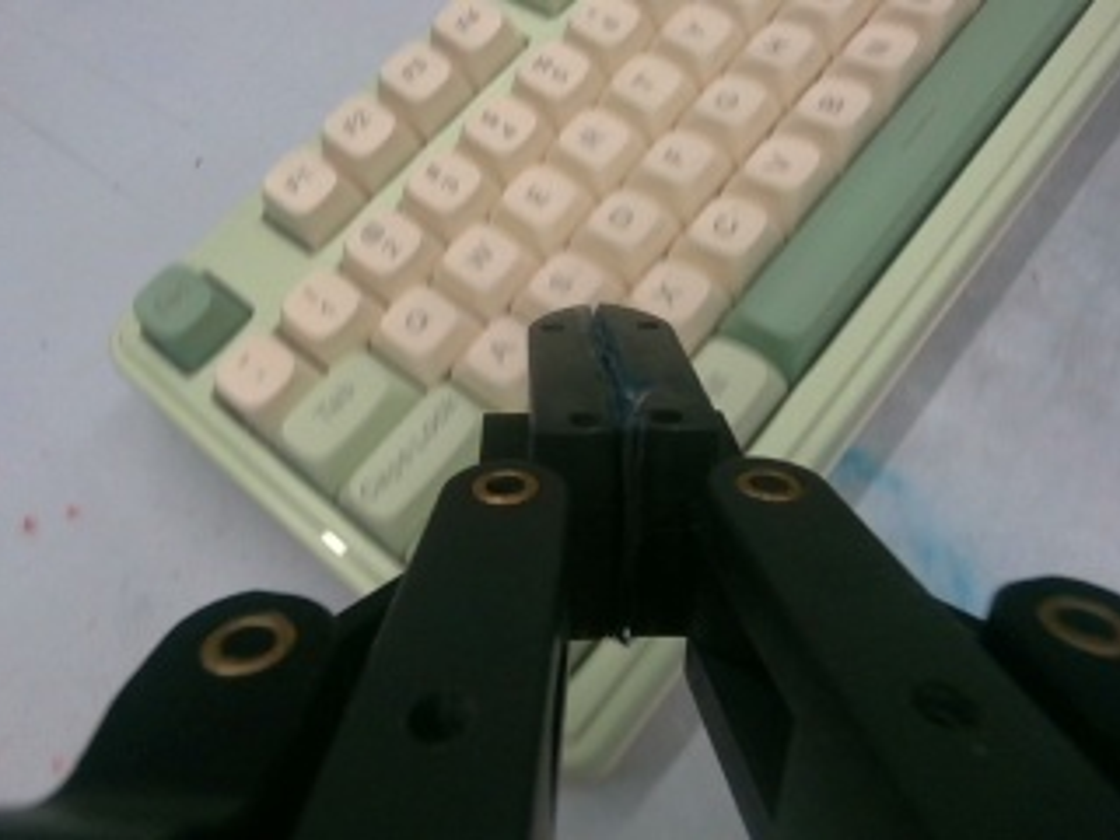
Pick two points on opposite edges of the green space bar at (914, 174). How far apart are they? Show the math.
Actual span ~ 1.8 cm
Edges: (872, 141), (941, 195)
Span in pixels = sqrt((941 - 872)**2 + (195 - 141)**2) = 88 px
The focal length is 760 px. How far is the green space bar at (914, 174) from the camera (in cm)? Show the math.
Distance from the camera = focal length * actual span / span in pixels = 760 * 1.8 / 88 = 15.5 cm
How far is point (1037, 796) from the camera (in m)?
0.046
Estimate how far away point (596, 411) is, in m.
0.091
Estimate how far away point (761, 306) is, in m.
0.143
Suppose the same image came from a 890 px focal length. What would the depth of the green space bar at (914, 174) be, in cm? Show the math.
Distance from the camera = focal length * actual span / span in pixels = 890 * 1.8 / 88 = 18.2 cm
